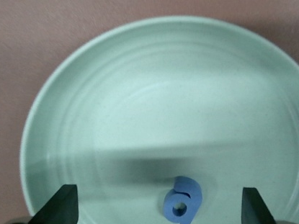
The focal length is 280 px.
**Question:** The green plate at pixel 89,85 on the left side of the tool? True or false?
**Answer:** True

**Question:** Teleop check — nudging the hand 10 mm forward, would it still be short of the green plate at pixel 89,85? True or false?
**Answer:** True

